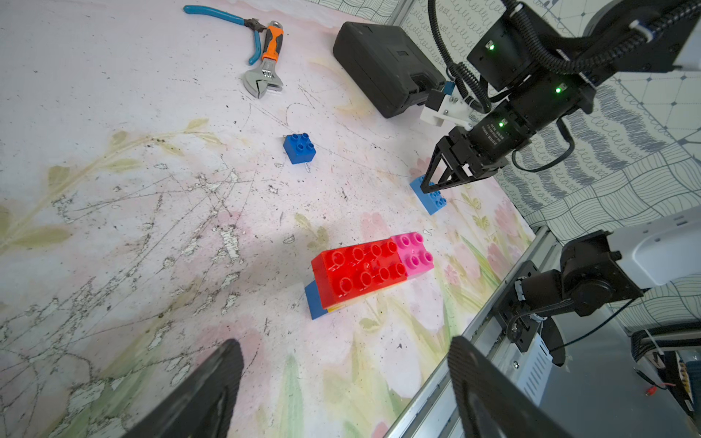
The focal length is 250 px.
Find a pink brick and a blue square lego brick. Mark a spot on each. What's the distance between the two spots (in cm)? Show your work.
Pink brick: at (417, 259), depth: about 18.8 cm
Blue square lego brick: at (298, 145), depth: about 31.9 cm
Gap across the image: about 16.4 cm
Depth gap = 31.9 - 18.8 = 13.1 cm
Distance = sqrt(gap across the image^2 + depth gap^2) = sqrt(16.4^2 + 13.1^2) = 21.0 cm
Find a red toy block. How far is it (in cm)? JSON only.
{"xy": [356, 269], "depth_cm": 16.5}
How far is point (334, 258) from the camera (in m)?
0.158
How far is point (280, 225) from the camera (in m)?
0.283
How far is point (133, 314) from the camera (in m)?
0.188
